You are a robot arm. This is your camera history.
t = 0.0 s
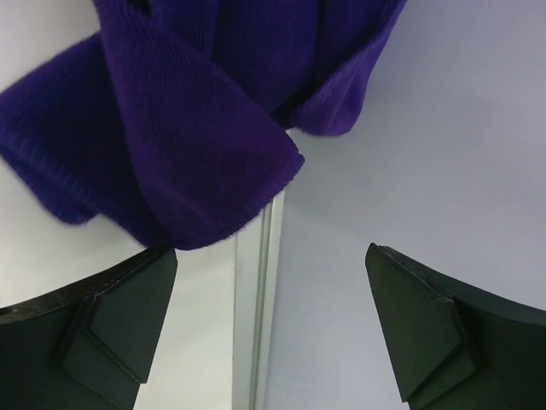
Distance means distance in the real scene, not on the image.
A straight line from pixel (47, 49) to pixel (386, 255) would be 0.141 m long.
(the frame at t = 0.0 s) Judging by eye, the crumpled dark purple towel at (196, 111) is 0.110 m from the camera.
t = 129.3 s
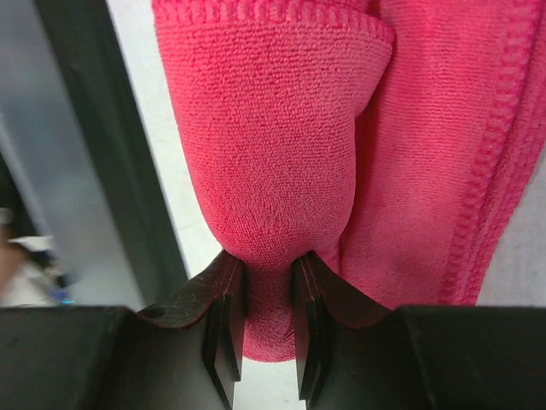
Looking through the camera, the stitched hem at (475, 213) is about 0.106 m away.
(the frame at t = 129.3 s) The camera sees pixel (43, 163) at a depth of 0.506 m.
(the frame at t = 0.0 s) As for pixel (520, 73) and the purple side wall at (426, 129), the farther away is the purple side wall at (426, 129).
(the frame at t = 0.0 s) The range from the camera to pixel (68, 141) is 0.119 m.
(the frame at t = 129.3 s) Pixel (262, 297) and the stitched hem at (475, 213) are 0.076 m apart.
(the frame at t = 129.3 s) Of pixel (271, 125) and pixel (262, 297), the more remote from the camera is pixel (262, 297).
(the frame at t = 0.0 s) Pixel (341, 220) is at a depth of 0.234 m.
